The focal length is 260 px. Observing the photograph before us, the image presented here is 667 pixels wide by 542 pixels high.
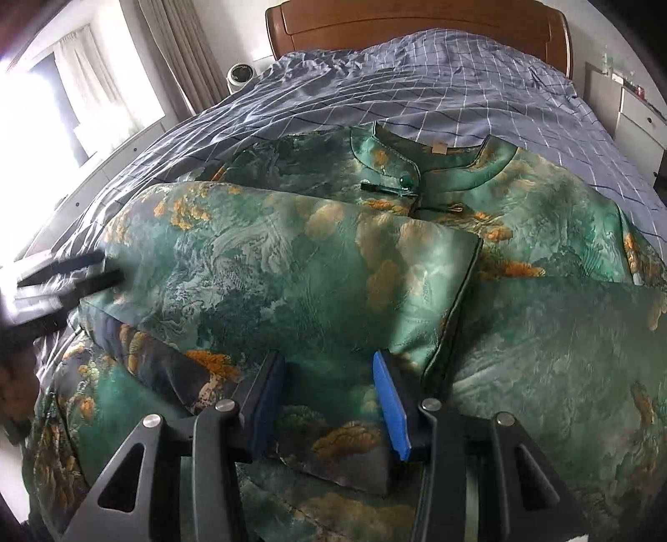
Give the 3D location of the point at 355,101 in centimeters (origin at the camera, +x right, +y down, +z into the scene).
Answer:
(5.6, -34.2, 37.7)

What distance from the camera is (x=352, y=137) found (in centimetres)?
21.4

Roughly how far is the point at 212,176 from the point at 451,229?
222mm

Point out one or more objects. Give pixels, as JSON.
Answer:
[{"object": "wooden headboard", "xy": [417, 25]}, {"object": "green jacket", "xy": [541, 217]}]

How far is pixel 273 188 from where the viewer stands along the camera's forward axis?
0.195m

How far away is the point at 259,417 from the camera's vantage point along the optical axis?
70mm

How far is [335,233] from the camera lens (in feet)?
0.418

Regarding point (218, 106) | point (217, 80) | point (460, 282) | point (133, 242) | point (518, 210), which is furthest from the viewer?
point (217, 80)

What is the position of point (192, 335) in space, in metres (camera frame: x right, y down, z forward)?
(-0.071, 0.026, 0.123)

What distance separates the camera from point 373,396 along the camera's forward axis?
0.311 feet

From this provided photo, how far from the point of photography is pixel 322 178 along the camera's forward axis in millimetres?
190

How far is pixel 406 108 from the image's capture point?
0.320 metres

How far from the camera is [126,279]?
161 millimetres

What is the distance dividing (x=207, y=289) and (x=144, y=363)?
0.060 m

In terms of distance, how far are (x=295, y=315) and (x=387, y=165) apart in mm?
133

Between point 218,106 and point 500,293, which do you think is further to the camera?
point 218,106

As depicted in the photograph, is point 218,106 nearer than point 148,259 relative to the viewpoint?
No

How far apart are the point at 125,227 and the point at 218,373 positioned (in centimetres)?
19.5
